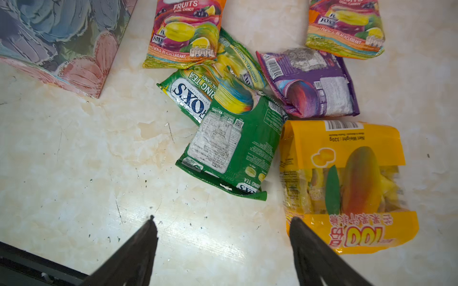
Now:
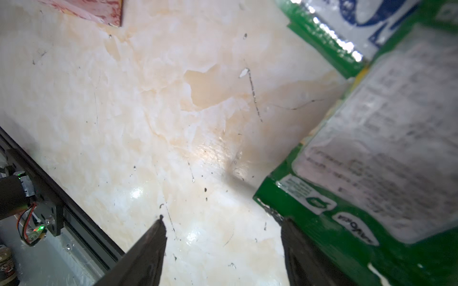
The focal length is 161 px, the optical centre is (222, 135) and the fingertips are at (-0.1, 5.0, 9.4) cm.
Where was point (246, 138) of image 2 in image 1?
[167, 151]
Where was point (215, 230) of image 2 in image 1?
[151, 203]
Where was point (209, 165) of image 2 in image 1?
[148, 167]
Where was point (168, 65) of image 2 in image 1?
[128, 119]
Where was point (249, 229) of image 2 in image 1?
[169, 195]
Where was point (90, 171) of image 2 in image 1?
[33, 195]
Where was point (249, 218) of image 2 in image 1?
[170, 189]
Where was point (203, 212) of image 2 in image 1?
[143, 195]
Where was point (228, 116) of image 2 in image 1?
[159, 142]
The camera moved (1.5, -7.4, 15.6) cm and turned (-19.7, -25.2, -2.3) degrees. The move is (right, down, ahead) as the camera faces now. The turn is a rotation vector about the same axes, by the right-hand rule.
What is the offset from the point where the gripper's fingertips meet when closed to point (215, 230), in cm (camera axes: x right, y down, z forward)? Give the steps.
Match in image 1: (151, 203)
Lens distortion: small
Without the rotation = (151, 203) rotated by (19.7, 25.2, 2.3) degrees = (227, 139)
Shift in y = 139 - 230 = -91 px
Pixels from centre = 139 - 135 = 4 px
Depth = (focal length * move down - pixels from centre * move ahead) / shift = (161 * (-7.4) - 4 * 15.6) / (-91) = (-1191.4 - 62.4) / (-91) = -1253.8 / (-91) = 13.8 cm
Right of the camera: about -0.6 cm
Down from the camera: about 7.7 cm
From the fingertips = (right, down, depth) - fingertips = (-0.6, 7.7, 13.8) - (-0.1, 5.0, 9.4) = (-0.5, 2.7, 4.4) cm
Between the fingers? no
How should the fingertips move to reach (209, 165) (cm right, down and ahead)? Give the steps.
Match in image 1: (148, 167)
Lens distortion: small
Without the rotation = (148, 167) rotated by (19.7, 25.2, 2.3) degrees = (224, 108)
Shift in y = 108 - 165 = -57 px
Pixels from centre = 108 - 135 = -27 px
Depth = (focal length * move down - pixels from centre * move ahead) / shift = (161 * (-7.4) - (-27) * 15.6) / (-57) = (-1191.4 - (-421.2)) / (-57) = -770.2 / (-57) = 13.5 cm
Right of the camera = (x - centre x) * depth / focal length = (209 - 222) * 13.5 / 161 = -1.1 cm
Down from the camera = (y - centre y) * depth / focal length = (165 - 135) * 13.5 / 161 = 2.5 cm
From the fingertips = (right, down, depth) - fingertips = (-1.1, 2.5, 13.5) - (-0.1, 5.0, 9.4) = (-1.0, -2.5, 4.1) cm
Between the fingers? no
